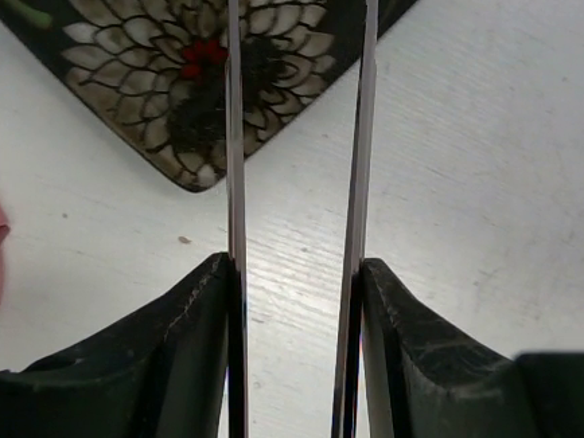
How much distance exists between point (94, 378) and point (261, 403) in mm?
295

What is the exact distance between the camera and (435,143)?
314 millimetres

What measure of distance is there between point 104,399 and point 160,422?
23mm

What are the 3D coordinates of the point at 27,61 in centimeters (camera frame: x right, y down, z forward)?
(-13.8, -8.3, 28.0)

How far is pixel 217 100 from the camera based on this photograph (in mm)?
274

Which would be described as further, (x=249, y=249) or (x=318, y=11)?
(x=249, y=249)

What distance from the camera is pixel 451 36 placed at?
0.299m

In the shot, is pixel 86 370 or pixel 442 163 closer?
pixel 86 370

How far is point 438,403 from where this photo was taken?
0.174 feet

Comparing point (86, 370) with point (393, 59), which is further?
point (393, 59)

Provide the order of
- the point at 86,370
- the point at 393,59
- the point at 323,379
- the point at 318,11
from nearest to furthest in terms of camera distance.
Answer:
the point at 86,370 < the point at 318,11 < the point at 393,59 < the point at 323,379

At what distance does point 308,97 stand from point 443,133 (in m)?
0.091

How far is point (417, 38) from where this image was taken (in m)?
0.297

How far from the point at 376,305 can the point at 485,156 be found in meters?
0.241

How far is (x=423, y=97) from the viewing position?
0.306 m

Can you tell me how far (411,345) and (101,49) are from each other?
0.243 meters

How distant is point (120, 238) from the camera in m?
0.308

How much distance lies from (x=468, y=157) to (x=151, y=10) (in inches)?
7.83

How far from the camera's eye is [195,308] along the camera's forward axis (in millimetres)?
105

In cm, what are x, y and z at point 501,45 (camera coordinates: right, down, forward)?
(12.4, -10.3, 30.3)

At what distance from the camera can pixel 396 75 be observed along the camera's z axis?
301 mm

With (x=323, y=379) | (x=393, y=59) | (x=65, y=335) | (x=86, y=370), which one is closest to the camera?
(x=86, y=370)

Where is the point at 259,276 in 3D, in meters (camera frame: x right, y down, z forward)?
(-0.020, 0.034, 0.322)
